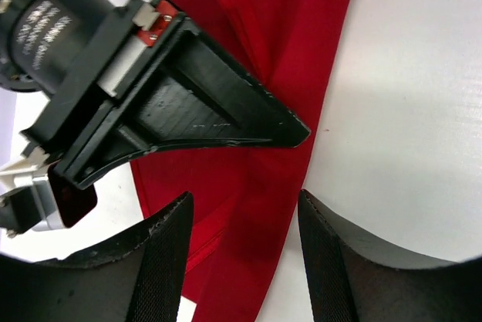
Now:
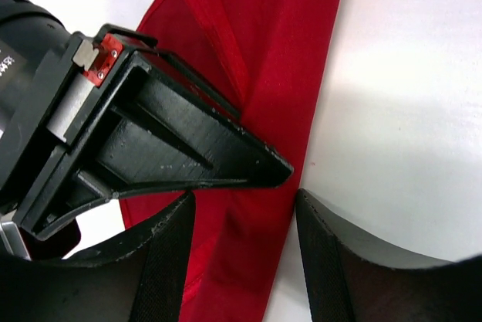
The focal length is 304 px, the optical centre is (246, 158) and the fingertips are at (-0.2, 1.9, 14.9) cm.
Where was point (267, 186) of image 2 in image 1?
[287, 146]
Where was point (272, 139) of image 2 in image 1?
[293, 106]
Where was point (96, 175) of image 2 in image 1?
[136, 130]
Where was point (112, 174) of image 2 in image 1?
[148, 131]
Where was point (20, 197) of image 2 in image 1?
[66, 147]
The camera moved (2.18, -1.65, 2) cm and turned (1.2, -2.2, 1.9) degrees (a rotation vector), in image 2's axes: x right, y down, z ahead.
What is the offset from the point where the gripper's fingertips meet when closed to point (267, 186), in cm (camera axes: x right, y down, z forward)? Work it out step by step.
Match in image 1: (287, 146)
Lens distortion: small
Corrected for the turn = (287, 146) rotated by (-1.2, 2.2, -1.9) degrees = (299, 151)
Shift in y = 151 − 186 = -35 px
Pixels from centre = 151 − 158 = -7 px
Depth = (focal length × move down − pixels from centre × move ahead) ÷ shift = (304 × (-1.65) − (-7) × 2) ÷ (-35) = (-501.6 − (-14)) ÷ (-35) = -487.6 ÷ (-35) = 13.9 cm
Right of the camera = (x − centre x) × depth ÷ focal length = (267 − 246) × 13.9 ÷ 304 = 1.0 cm
Down from the camera = (y − centre y) × depth ÷ focal length = (186 − 158) × 13.9 ÷ 304 = 1.3 cm
Offset = (right, down, depth) − fingertips = (1.0, 1.3, 13.9) − (-0.2, 1.9, 14.9) = (1.2, -0.6, -1.0) cm
Would the fingertips close on that exact spot? maybe
